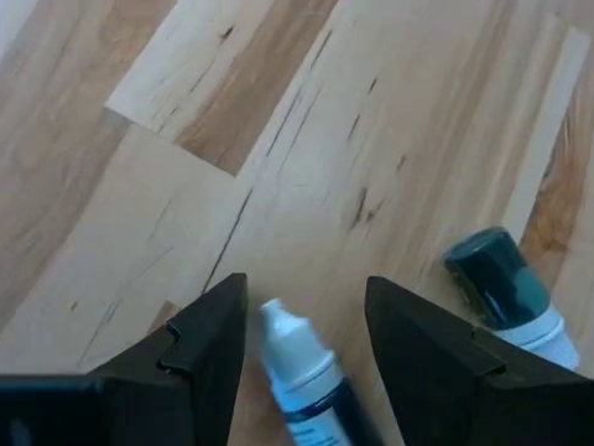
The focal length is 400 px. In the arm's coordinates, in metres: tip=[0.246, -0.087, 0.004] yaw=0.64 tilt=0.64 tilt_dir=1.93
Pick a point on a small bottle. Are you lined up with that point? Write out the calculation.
Small bottle: pixel (327, 419)
Where the gripper would land if it went straight down: (309, 297)
Error right in the picture ≈ 0.001 m
Error up in the picture ≈ -0.029 m
Picture right, in the arm's axes = (cos(yaw), sin(yaw)) = (cos(0.64), sin(0.64)) = (0.802, 0.597)
Picture up, in the arm's axes = (-sin(yaw), cos(yaw)) = (-0.597, 0.802)
Move = error right · picture right + error up · picture up = 0.001 · (0.802, 0.597) + (-0.029) · (-0.597, 0.802) = (0.018, -0.023) m
Goal = tip + move = (0.246, -0.087) + (0.018, -0.023) = (0.264, -0.110) m
Length of the move = √(0.018² + (-0.023)²) = 0.029 m
Lined up (within 0.02 m)? 0.029 ≥ 0.02, so no
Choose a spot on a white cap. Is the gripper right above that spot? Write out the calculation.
White cap: pixel (296, 357)
Where the gripper would land if it went straight down: (309, 297)
Error right in the picture ≈ -0.006 m
Error up in the picture ≈ -0.015 m
Picture right, in the arm's axes = (cos(yaw), sin(yaw)) = (cos(0.64), sin(0.64)) = (0.802, 0.597)
Picture up, in the arm's axes = (-sin(yaw), cos(yaw)) = (-0.597, 0.802)
Move = error right · picture right + error up · picture up = -0.006 · (0.802, 0.597) + (-0.015) · (-0.597, 0.802) = (0.004, -0.016) m
Goal = tip + move = (0.246, -0.087) + (0.004, -0.016) = (0.250, -0.103) m
Length of the move = √(0.004² + (-0.016)²) = 0.016 m
Lined up (within 0.02 m)? 0.016 < 0.02, so yes
